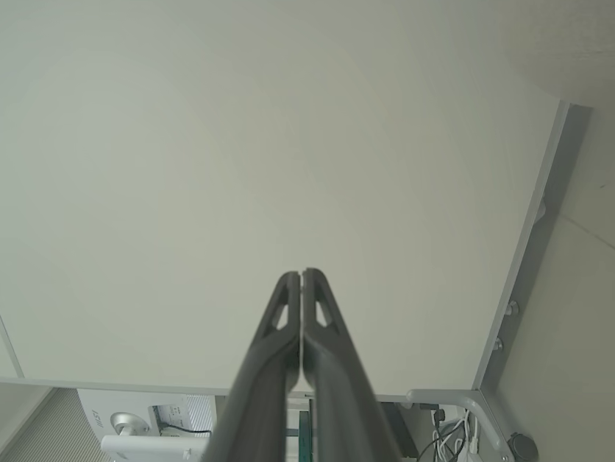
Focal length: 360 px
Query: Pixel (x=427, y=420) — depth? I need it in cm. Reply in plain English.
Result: Maybe 130.8 cm.
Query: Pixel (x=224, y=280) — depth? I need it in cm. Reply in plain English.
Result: Maybe 72.8 cm.
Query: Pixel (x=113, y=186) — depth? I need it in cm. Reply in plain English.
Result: Maybe 64.4 cm.
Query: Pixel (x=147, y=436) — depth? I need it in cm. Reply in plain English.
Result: Maybe 127.3 cm.
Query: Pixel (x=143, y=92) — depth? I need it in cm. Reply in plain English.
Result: Maybe 58.0 cm.
